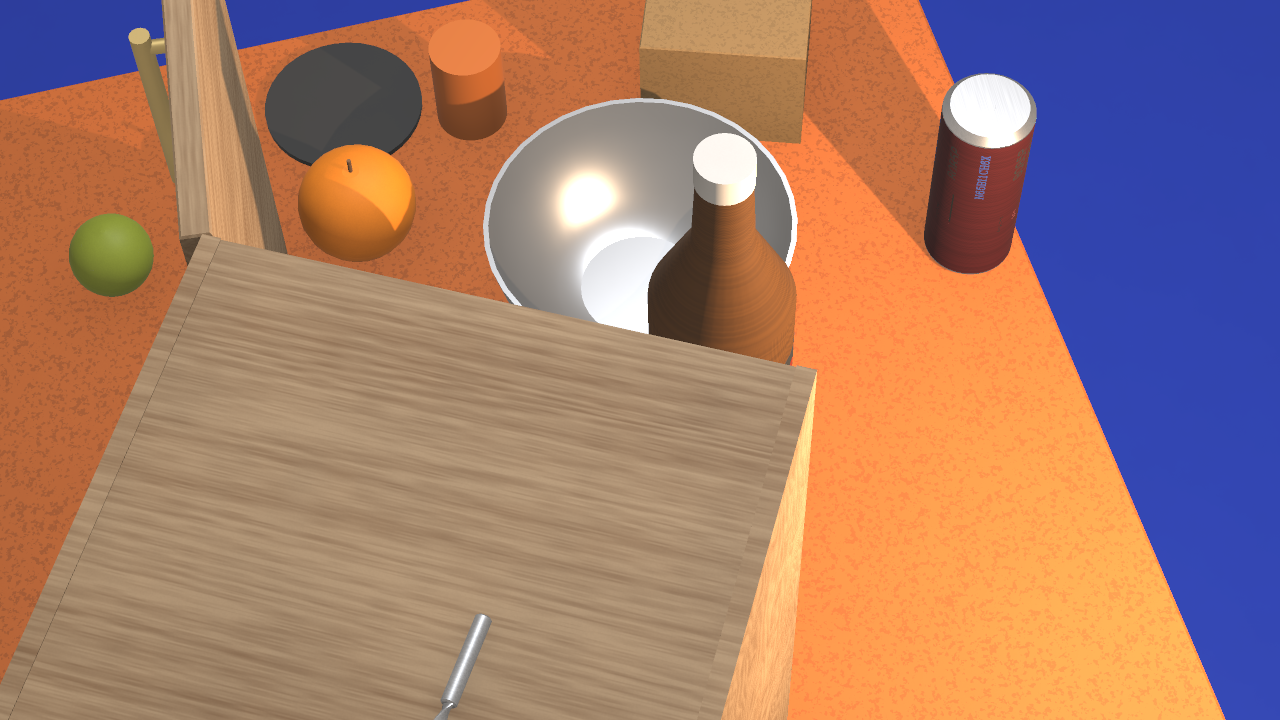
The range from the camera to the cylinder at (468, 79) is 4.8 ft.
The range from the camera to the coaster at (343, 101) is 5.0 ft.
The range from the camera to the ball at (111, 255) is 4.7 ft.
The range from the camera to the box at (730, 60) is 4.8 ft.
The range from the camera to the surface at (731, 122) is 4.7 ft.
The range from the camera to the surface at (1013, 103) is 4.5 ft.
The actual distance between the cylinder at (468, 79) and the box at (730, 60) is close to 0.5 ft.
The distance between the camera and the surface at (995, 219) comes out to 4.6 ft.
